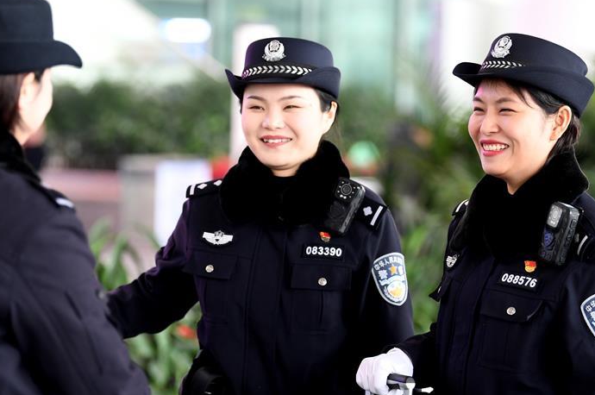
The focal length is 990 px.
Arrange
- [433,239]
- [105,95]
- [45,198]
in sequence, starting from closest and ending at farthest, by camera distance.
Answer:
[45,198] → [433,239] → [105,95]

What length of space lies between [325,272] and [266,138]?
39 cm

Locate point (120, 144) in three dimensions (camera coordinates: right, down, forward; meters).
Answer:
(-2.77, -0.83, 15.55)

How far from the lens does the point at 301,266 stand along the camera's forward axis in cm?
265

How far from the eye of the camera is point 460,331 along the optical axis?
2.39m

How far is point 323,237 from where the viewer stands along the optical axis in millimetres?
2686

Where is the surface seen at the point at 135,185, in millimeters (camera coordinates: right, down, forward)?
(-1869, -134, 11483)

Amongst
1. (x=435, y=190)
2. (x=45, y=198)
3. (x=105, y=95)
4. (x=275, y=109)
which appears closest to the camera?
(x=45, y=198)

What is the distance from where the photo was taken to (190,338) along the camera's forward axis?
15.4 feet

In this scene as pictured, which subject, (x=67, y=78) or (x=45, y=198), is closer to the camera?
(x=45, y=198)

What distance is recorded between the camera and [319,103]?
8.86 ft

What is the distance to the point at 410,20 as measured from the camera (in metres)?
17.6

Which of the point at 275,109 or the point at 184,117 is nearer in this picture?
the point at 275,109

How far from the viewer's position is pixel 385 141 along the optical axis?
877cm

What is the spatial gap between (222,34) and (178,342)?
40.9 ft

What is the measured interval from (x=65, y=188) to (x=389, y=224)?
11.2 m

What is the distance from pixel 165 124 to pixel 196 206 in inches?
513

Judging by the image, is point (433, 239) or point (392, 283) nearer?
point (392, 283)

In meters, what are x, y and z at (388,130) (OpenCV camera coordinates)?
(0.78, -0.57, 8.44)

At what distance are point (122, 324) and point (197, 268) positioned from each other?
0.27 m

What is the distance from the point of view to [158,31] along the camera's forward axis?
591 inches

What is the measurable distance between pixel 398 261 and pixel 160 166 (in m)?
5.43

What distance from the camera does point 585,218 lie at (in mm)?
2235
